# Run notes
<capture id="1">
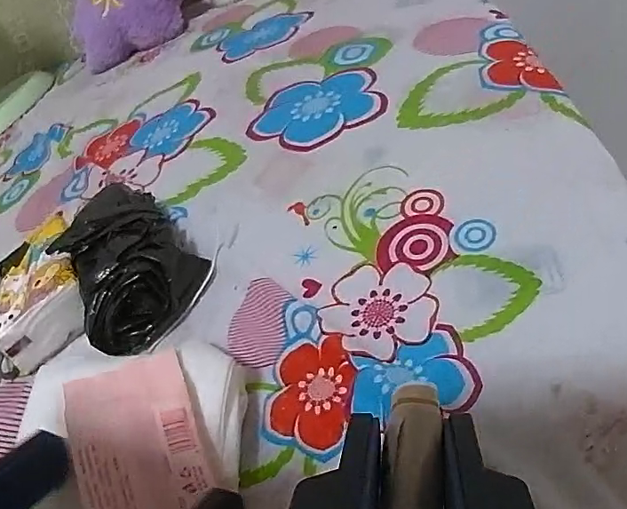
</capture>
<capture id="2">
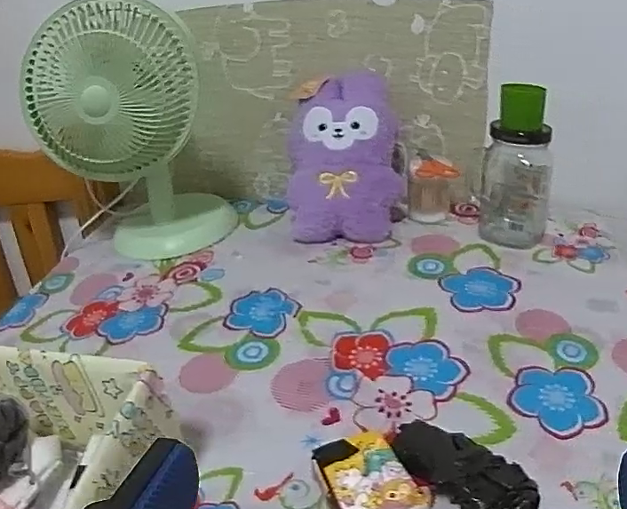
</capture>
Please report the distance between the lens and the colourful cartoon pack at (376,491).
Roughly 0.303 metres.
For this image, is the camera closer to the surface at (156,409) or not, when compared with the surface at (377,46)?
Yes.
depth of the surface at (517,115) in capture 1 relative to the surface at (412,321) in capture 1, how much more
Roughly 0.061 metres.
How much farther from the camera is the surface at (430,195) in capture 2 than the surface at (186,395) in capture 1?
0.522 metres.
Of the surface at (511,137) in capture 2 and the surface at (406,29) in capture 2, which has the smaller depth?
The surface at (511,137) in capture 2.
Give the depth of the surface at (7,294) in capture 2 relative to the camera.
Roughly 0.968 metres.
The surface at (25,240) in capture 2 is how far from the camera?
Roughly 0.893 metres.
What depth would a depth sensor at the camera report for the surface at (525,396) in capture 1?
Roughly 0.139 metres.
